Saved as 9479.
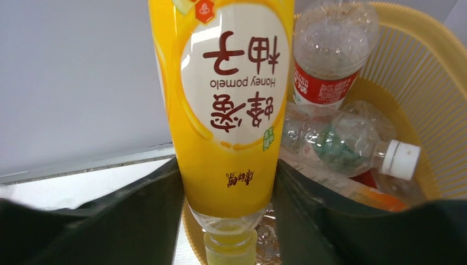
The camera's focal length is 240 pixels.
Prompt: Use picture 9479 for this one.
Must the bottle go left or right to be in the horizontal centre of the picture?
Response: left

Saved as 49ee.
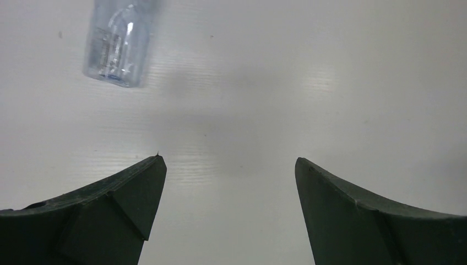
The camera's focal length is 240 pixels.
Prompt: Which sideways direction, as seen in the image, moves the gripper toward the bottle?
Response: left

